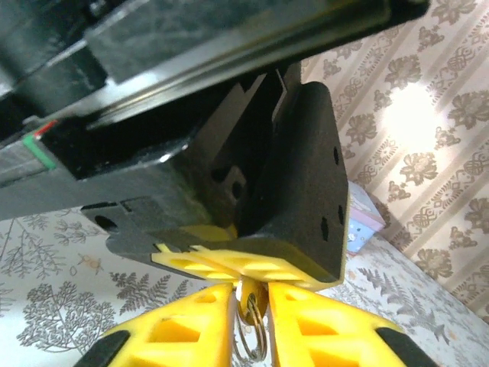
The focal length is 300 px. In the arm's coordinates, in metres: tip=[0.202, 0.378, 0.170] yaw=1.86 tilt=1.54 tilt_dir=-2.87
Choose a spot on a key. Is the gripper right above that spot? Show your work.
Key: pixel (250, 295)
Spot straight below the gripper: (250, 297)
Gap right in the picture: about -0.002 m
Gap up in the picture: about -0.005 m
Picture right, in the arm's axes = (cos(yaw), sin(yaw)) = (cos(1.86), sin(1.86)) = (-0.285, 0.958)
Picture up, in the arm's axes = (-sin(yaw), cos(yaw)) = (-0.958, -0.285)
Move = gap right * picture right + gap up * picture up = -0.002 * (-0.285, 0.958) + (-0.005) * (-0.958, -0.285) = (0.005, 0.000) m
Goal = tip + move = (0.202, 0.378) + (0.005, 0.000) = (0.207, 0.378) m
Distance to move = sqrt(0.005^2 + 0.000^2) = 0.005 m
Lined up (within 0.02 m)? 0.005 < 0.02, so yes
